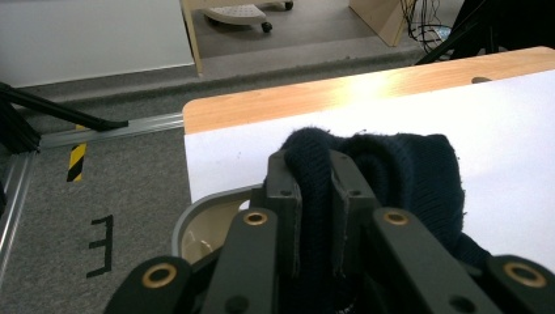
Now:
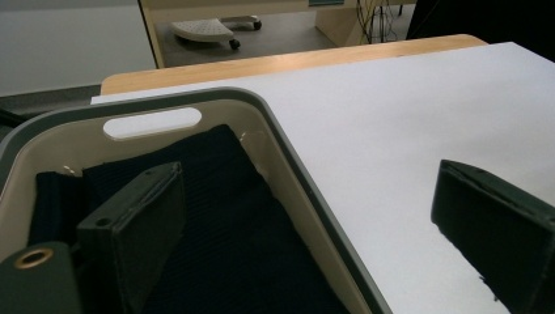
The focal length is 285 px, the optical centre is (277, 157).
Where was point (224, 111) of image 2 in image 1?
hidden
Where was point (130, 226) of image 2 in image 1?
on the gripper
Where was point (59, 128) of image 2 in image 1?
[205, 213]
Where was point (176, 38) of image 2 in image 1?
[206, 19]
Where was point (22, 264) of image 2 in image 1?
on the gripper
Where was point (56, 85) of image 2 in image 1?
[95, 73]
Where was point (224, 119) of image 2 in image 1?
hidden
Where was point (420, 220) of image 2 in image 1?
hidden
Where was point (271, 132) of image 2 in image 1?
hidden
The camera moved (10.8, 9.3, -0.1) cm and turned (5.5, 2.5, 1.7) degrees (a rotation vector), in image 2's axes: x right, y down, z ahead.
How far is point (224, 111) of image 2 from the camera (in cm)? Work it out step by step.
Match in image 1: hidden, so can't triangulate
Depth ≈ 27.4 cm
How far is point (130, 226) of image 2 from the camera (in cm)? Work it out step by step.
Match in image 1: it moves with the camera, so can't triangulate
Depth ≈ 6.4 cm
